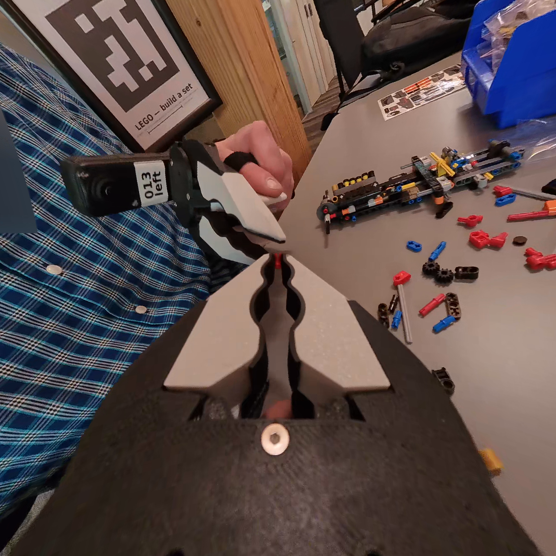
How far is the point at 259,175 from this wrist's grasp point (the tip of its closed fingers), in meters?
0.072

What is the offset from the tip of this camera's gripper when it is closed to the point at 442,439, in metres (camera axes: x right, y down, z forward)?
(0.037, 0.052, -0.099)

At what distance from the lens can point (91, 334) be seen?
0.217 m

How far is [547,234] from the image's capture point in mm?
186

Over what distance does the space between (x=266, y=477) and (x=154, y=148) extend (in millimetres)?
661

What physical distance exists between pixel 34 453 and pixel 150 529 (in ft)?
0.773

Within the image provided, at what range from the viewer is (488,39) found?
1.135ft

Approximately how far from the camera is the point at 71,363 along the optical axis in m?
0.201

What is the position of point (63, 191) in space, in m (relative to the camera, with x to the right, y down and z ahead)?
(-0.206, -0.083, 0.224)

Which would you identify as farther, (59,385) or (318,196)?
(318,196)

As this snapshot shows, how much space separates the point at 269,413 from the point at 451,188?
0.287 m

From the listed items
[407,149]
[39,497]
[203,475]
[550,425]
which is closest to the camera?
[203,475]

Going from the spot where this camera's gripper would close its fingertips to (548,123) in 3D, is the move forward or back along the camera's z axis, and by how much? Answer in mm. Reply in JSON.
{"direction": "forward", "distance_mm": 107}

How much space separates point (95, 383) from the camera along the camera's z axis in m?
0.208

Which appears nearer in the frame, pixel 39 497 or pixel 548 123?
pixel 39 497

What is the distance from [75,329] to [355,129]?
0.592 metres

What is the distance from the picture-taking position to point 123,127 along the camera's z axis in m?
0.495

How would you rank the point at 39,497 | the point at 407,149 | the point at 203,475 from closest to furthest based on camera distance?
1. the point at 203,475
2. the point at 39,497
3. the point at 407,149

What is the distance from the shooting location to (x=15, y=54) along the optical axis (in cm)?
25.5

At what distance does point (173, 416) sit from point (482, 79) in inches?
18.41

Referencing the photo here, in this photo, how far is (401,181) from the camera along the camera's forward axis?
301mm

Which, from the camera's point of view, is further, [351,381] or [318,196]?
[318,196]

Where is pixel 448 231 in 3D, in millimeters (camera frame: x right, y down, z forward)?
(168, -46, 230)

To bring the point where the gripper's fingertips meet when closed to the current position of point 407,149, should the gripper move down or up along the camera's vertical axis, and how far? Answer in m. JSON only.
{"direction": "up", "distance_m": 0.185}

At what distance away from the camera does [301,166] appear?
0.745 metres

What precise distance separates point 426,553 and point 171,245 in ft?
1.094

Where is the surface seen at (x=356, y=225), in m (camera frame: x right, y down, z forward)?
(0.100, -0.068, 0.298)
